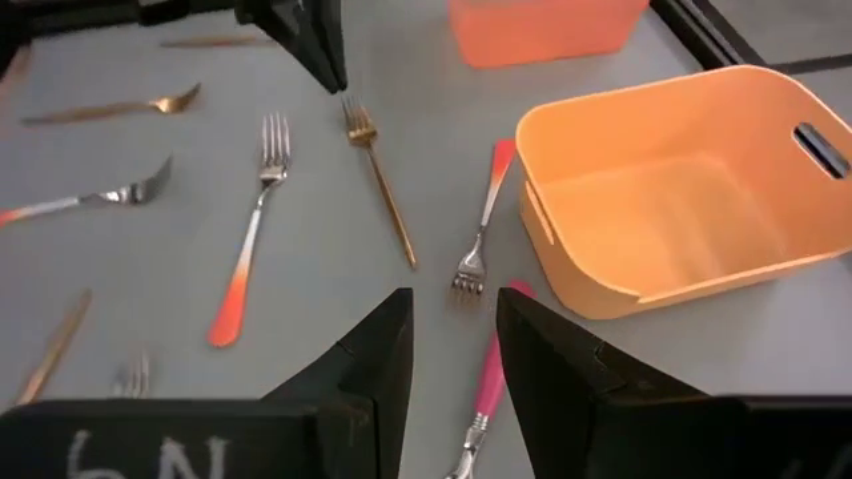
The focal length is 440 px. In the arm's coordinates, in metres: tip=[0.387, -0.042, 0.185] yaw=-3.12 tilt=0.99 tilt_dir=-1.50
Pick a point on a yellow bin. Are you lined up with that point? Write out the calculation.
Yellow bin: at (687, 188)
Spot straight below the gripper: (467, 449)
Offset right in the picture ~ 0.185 m
Offset up in the picture ~ 0.187 m
Picture right, in the arm's axes = (cos(yaw), sin(yaw)) = (cos(-3.12), sin(-3.12)) = (-1.000, -0.022)
Picture up, in the arm's axes = (-sin(yaw), cos(yaw)) = (0.022, -1.000)
Move = offset right * picture right + offset up * picture up = 0.185 * (-1.000, -0.022) + 0.187 * (0.022, -1.000) = (-0.181, -0.191) m
Goal = tip + move = (0.387, -0.042) + (-0.181, -0.191) = (0.206, -0.233) m
Length of the move = sqrt((-0.181)**2 + (-0.191)**2) = 0.263 m
Lined up (within 0.02 m)? 0.263 >= 0.02, so no
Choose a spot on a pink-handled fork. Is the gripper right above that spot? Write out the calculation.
Pink-handled fork: at (493, 383)
Spot straight below the gripper: (467, 449)
Offset right in the picture ~ 0.018 m
Offset up in the picture ~ 0.036 m
Picture right, in the arm's axes = (cos(yaw), sin(yaw)) = (cos(-3.12), sin(-3.12)) = (-1.000, -0.022)
Picture up, in the arm's axes = (-sin(yaw), cos(yaw)) = (0.022, -1.000)
Move = offset right * picture right + offset up * picture up = 0.018 * (-1.000, -0.022) + 0.036 * (0.022, -1.000) = (-0.017, -0.036) m
Goal = tip + move = (0.387, -0.042) + (-0.017, -0.036) = (0.370, -0.078) m
Length of the move = sqrt((-0.017)**2 + (-0.036)**2) = 0.040 m
Lined up (within 0.02 m)? 0.040 >= 0.02, so no
